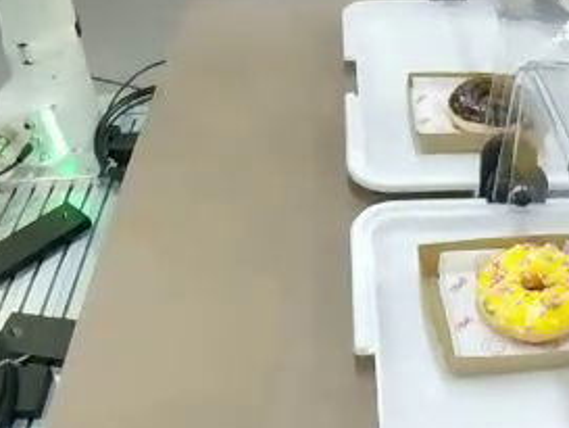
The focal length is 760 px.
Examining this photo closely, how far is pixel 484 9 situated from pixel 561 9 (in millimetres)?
394

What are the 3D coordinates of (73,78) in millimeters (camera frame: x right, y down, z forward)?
(-306, -198, 1059)

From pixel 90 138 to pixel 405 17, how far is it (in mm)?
493

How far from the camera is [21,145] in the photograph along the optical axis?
42.15 inches

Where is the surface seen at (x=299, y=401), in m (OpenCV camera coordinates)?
(0.010, 0.140, 0.554)

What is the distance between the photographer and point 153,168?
817 mm

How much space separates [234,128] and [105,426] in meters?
0.415

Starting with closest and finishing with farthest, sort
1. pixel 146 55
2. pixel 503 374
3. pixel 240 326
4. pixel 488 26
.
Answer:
pixel 503 374 < pixel 240 326 < pixel 488 26 < pixel 146 55

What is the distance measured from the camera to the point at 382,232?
0.669m

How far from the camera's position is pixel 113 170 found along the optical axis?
1060 millimetres

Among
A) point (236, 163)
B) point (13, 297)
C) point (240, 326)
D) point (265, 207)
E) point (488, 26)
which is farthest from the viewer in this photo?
point (488, 26)

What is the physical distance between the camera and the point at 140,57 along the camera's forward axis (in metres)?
2.920

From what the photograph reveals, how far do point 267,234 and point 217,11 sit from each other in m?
0.555

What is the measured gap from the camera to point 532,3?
654mm

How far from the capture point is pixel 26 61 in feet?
3.336

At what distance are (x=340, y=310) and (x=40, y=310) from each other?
41.9 cm

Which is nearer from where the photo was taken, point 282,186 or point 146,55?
point 282,186

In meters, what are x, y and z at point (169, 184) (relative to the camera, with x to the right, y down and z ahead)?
(-0.121, -0.031, 0.791)

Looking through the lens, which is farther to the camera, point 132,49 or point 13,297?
point 132,49

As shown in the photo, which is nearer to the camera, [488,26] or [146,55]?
[488,26]

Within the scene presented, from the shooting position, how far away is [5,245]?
0.946m

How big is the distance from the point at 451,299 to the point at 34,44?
2.278 feet

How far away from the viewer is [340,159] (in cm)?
79.6
